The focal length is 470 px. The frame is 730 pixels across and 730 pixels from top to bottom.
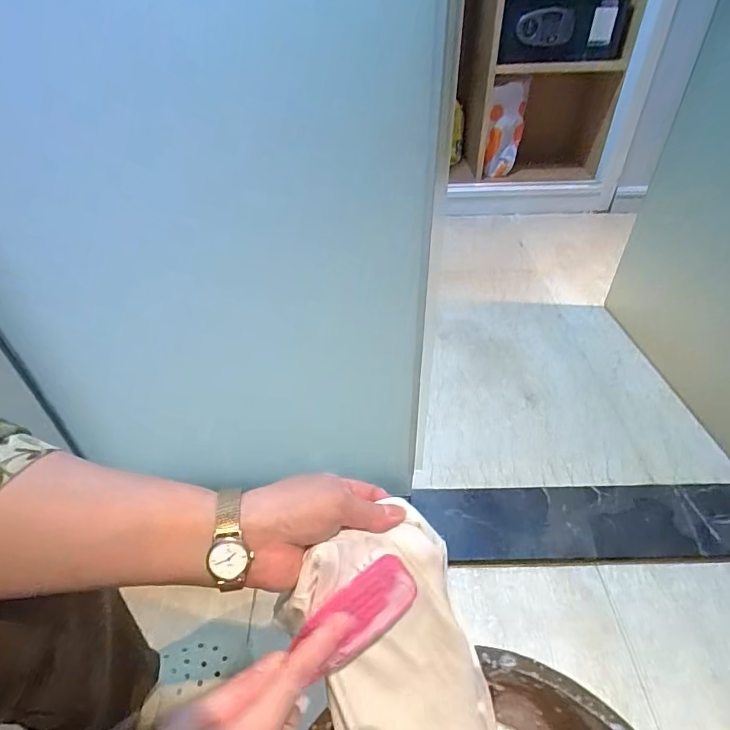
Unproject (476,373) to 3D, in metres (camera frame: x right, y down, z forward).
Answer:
(0.275, 0.020, 1.159)

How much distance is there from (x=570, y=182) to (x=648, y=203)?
0.426 meters

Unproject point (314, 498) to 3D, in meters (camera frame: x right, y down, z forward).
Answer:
(-0.033, 0.089, 0.313)

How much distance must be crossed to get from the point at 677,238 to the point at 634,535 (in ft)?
2.846

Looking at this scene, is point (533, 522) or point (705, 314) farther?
point (705, 314)

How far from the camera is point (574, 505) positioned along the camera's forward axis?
88.5 cm

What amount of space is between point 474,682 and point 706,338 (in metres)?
1.368

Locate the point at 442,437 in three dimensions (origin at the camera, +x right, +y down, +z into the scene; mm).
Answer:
(165, 156, 1004)

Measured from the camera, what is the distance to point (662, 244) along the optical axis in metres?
1.316

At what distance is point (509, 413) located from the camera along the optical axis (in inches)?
41.59

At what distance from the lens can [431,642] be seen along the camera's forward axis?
35.4 cm

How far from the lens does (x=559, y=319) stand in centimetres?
128.6

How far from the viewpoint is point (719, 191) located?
45.06 inches

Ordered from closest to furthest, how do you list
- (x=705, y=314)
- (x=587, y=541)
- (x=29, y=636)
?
(x=29, y=636)
(x=587, y=541)
(x=705, y=314)

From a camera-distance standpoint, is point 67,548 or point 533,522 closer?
point 67,548

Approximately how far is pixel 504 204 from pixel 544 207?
5.69 inches

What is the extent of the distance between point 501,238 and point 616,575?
1168 millimetres

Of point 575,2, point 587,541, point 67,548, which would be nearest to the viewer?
point 67,548

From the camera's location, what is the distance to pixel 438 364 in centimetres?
117.7

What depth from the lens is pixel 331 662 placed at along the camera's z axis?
0.306 m

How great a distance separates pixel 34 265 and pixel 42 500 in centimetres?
39.5

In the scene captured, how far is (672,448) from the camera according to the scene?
98.0cm

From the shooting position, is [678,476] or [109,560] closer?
[109,560]
